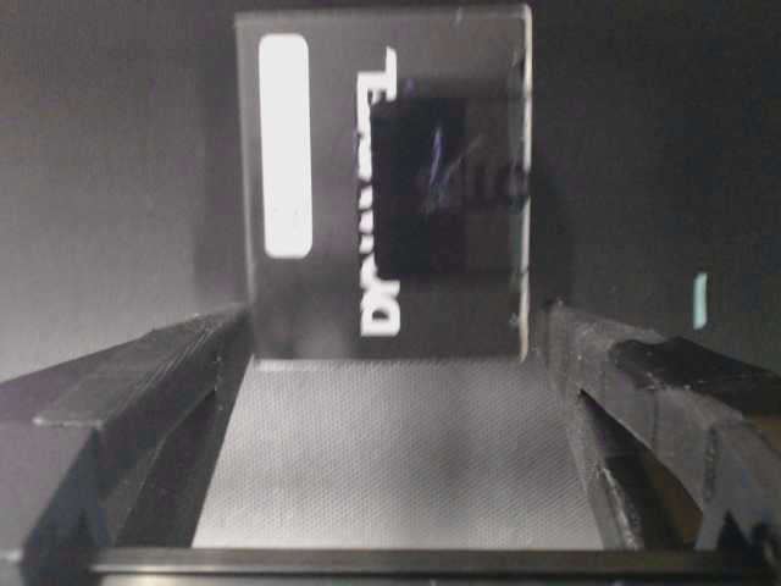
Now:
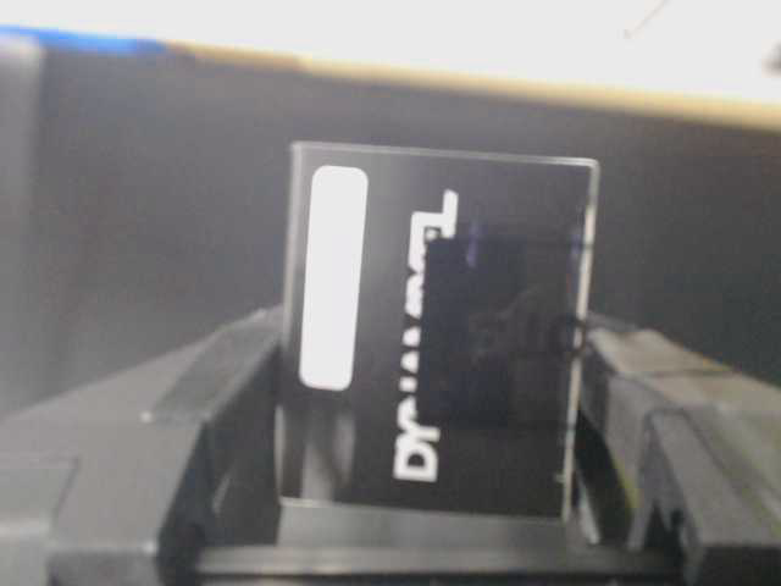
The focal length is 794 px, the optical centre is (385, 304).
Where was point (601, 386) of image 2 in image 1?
on the gripper
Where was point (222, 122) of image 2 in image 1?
out of view
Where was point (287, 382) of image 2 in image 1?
moved
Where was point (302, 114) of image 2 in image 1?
out of view
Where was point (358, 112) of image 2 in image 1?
out of view
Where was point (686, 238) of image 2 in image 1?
out of view
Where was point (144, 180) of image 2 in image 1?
out of view
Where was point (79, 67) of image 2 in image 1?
out of view
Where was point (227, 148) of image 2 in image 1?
out of view
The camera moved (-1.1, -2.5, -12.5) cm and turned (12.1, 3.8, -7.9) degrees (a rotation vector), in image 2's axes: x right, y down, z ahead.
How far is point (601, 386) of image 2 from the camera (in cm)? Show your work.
In image 1: it moves with the camera, so can't triangulate
Estimated depth: about 10.7 cm
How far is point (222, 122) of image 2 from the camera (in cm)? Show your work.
In image 1: out of view, so can't triangulate
Estimated depth: about 31.9 cm
